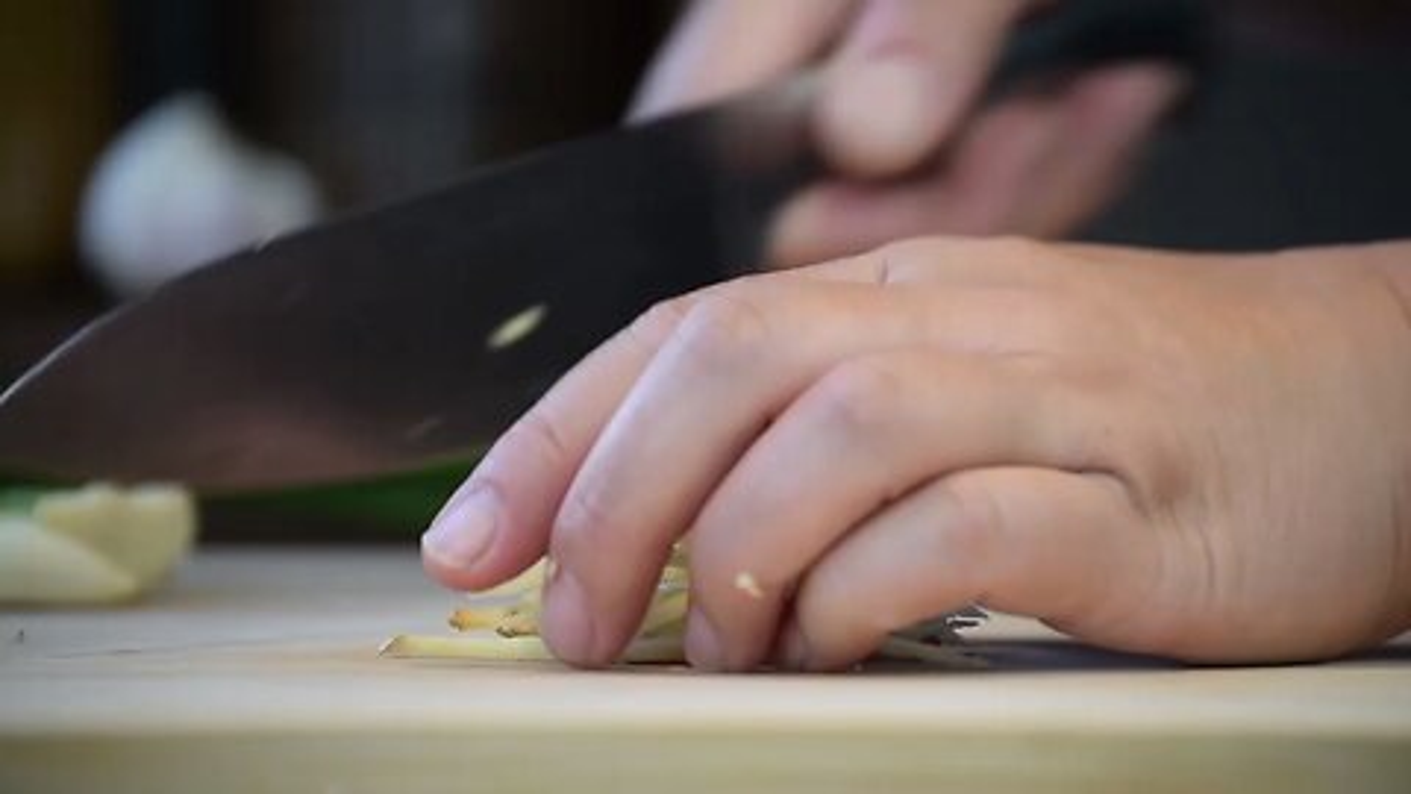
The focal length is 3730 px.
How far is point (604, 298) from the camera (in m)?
0.449
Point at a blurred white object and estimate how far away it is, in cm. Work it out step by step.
Position in the image: (186, 195)
Edge pixels: (80, 227), (298, 163)
Apparent span = √((298 - 80)² + (227 - 163)²) = 227 px
Physical span ≈ 5.2 cm
Depth = focal length × physical span / apparent span = 3730 × 5.2 / 227 = 85.4 cm
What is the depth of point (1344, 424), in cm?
35.0
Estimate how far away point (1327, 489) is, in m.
0.347
